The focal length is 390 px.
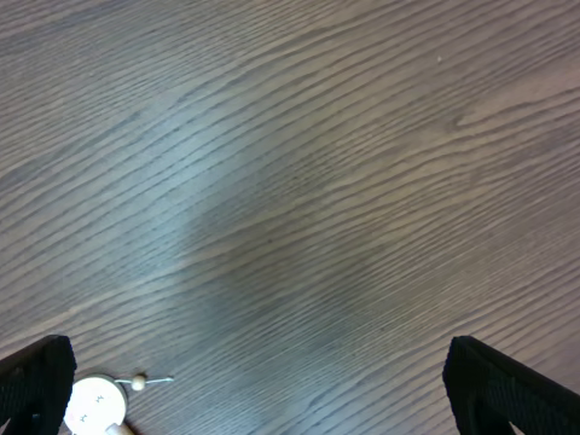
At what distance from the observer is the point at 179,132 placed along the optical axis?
313 millimetres

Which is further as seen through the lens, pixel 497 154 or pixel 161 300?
pixel 497 154

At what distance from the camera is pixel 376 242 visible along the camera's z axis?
1.150 ft

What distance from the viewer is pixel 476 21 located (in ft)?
1.18

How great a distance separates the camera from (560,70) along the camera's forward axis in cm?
37.8

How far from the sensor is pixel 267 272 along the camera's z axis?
1.092 feet

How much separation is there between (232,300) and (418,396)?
19.2 cm

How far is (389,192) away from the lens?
35.1 cm

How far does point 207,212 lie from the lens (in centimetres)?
32.0

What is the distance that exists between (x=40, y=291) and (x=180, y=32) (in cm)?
23.9

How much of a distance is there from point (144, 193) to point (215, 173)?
6.0 centimetres

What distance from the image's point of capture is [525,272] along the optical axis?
14.98 inches

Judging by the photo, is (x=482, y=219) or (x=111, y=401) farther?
(x=482, y=219)

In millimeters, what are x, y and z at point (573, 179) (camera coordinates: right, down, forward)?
(261, -35, 386)

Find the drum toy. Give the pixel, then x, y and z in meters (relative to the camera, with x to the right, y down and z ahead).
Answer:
[93, 405], at (-0.158, 0.152, 0.301)

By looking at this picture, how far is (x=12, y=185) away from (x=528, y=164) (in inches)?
17.51

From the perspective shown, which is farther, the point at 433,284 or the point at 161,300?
the point at 433,284

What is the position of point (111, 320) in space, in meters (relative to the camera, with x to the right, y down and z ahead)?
(-0.147, 0.085, 0.309)
